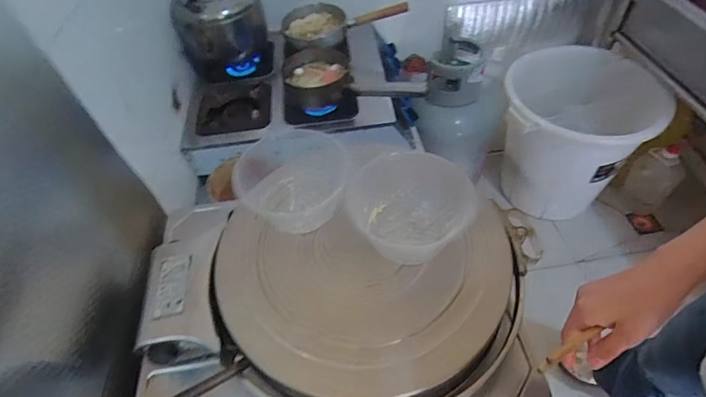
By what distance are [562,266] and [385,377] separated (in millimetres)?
1204

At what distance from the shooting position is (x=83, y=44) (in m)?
0.893

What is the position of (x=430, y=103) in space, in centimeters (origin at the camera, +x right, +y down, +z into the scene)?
(25.0, -30.7, 130.3)

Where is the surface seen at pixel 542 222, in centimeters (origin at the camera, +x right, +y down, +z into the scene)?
(73.9, 9.3, 157.3)

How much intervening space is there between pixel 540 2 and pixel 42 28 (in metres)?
1.409

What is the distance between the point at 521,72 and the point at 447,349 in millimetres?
1222

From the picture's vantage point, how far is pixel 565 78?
139.7 cm

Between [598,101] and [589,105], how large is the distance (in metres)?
0.033

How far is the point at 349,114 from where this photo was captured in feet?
3.172

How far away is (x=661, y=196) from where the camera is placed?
4.889ft

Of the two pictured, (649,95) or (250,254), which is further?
(649,95)

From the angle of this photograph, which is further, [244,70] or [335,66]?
[244,70]

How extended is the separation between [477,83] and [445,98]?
0.353 ft

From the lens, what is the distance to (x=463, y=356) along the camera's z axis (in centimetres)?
48.7

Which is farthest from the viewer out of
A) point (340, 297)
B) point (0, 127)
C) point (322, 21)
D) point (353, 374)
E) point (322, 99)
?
point (322, 21)

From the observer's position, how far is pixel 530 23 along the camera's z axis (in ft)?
4.525

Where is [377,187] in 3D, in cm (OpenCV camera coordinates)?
(3.7, -1.7, 61.6)

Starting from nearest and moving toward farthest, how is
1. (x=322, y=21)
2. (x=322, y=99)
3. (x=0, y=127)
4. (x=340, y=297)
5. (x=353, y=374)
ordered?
(x=353, y=374)
(x=340, y=297)
(x=0, y=127)
(x=322, y=99)
(x=322, y=21)

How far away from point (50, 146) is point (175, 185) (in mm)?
438

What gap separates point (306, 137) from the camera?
0.951 meters

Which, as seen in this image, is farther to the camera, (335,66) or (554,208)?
(554,208)

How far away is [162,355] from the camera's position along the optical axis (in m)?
0.558

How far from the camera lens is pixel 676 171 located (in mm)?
1419
